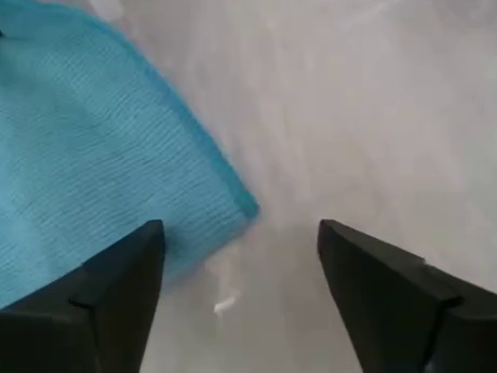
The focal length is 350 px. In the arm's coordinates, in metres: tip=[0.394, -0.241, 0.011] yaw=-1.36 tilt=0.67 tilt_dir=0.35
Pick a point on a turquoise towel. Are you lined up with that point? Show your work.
Turquoise towel: at (38, 146)
Spot straight below the gripper: (243, 246)
Offset right in the image ~ -0.076 m
Offset up in the image ~ 0.038 m
Image right, in the arm's axes = (cos(yaw), sin(yaw)) = (cos(-1.36), sin(-1.36)) = (0.209, -0.978)
Image up, in the arm's axes = (-sin(yaw), cos(yaw)) = (0.978, 0.209)
Move = offset right * image right + offset up * image up = -0.076 * (0.209, -0.978) + 0.038 * (0.978, 0.209) = (0.021, 0.082) m
Goal = tip + move = (0.394, -0.241) + (0.021, 0.082) = (0.415, -0.159) m
Distance to move = sqrt(0.021**2 + 0.082**2) = 0.085 m
Lined up (within 0.02 m)? 0.085 >= 0.02, so no
